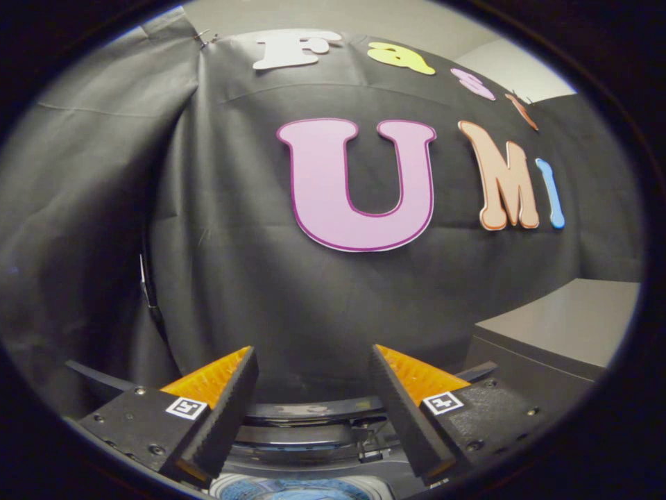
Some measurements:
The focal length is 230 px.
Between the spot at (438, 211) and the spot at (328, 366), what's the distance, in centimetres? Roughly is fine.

Close to 41 centimetres.

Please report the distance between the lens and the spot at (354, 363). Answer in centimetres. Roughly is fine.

The depth is 40 centimetres.

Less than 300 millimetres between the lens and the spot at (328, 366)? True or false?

False.

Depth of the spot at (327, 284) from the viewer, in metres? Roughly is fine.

0.40 metres, roughly.

